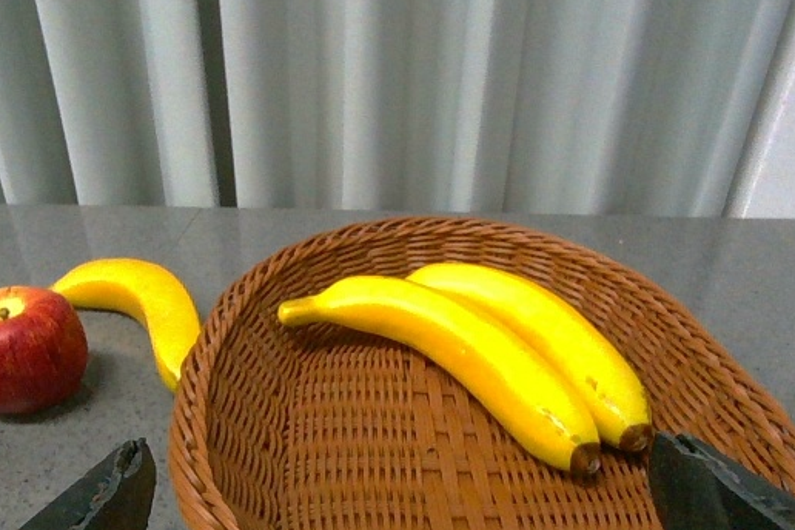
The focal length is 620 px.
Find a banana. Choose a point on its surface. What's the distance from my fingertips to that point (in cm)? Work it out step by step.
Where the fingertips would meet: at (382, 451), depth ≈ 10.0 cm
Banana: at (484, 356), depth ≈ 32.8 cm
Forward = object depth − fingertip depth = 32.8 − 10.0 = 22.8 cm
Right of the fingertips ≈ 7.3 cm
Down from the fingertips ≈ 0.0 cm
Total distance = √(forward² + right² + down²) = √(22.8² + 7.3² + 0.0²) = 23.9 cm
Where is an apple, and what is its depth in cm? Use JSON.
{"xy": [16, 338], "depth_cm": 32.3}
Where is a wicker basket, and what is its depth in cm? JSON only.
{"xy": [368, 513], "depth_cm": 27.6}
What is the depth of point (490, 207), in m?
0.658
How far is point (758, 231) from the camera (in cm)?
59.1
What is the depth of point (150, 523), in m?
0.286
